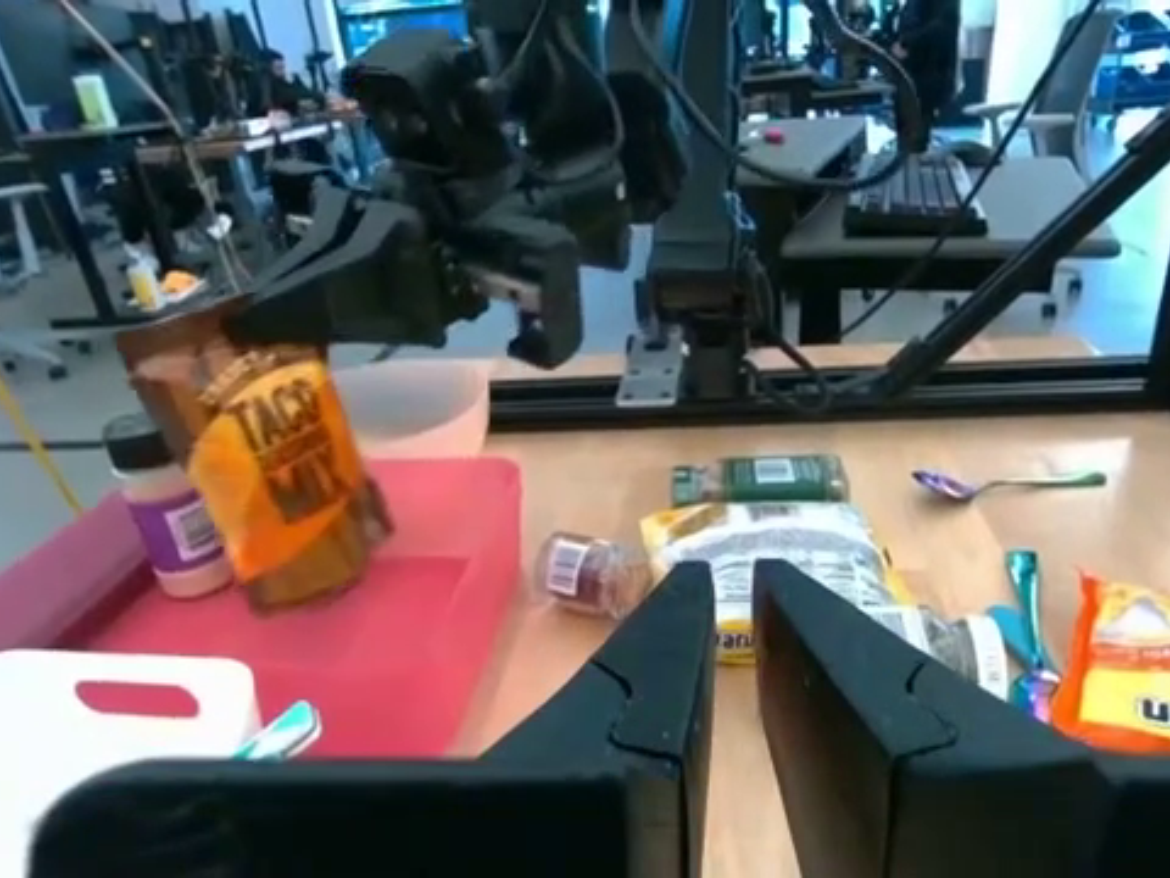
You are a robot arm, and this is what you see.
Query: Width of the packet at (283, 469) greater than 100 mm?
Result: nope
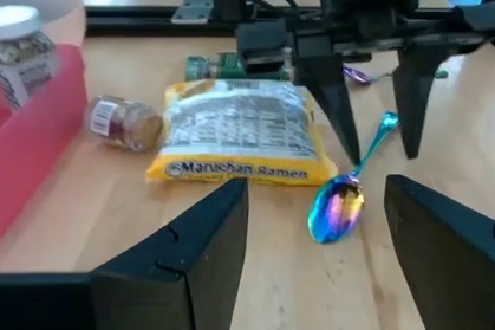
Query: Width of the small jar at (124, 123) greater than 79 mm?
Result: nope
